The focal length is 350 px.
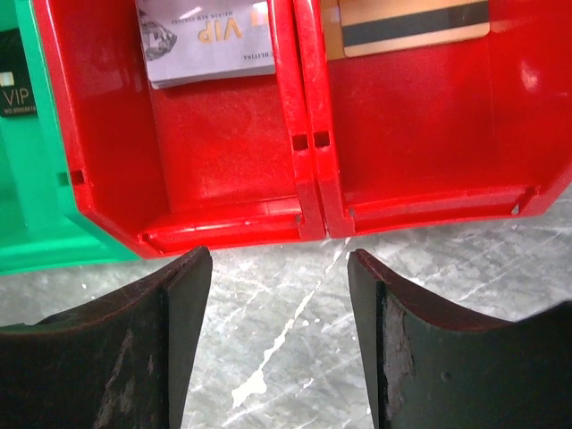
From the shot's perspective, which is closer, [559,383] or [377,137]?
[559,383]

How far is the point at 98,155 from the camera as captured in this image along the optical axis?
0.181 m

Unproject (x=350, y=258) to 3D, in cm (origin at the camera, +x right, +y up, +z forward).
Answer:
(2.5, -2.0, 15.0)

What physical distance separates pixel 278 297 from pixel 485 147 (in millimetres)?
170

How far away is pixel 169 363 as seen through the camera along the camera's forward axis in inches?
4.02

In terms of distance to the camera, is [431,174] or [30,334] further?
[431,174]

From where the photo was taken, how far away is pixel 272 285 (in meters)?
0.253

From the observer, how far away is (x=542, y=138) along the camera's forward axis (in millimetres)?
171

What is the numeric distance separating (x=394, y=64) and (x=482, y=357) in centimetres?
20.6

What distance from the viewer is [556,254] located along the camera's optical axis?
8.87 inches

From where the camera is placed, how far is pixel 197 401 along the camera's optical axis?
0.905 ft

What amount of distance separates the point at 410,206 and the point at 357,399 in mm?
159

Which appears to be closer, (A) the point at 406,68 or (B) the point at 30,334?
(B) the point at 30,334

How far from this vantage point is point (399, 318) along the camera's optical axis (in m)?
0.081

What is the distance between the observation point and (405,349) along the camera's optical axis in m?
0.077

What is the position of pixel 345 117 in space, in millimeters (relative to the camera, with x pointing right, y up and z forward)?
(34, 61, 226)

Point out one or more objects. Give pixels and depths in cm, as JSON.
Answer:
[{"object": "gold-brown card", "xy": [407, 25], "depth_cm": 21.0}]

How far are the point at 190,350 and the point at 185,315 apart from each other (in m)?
0.016
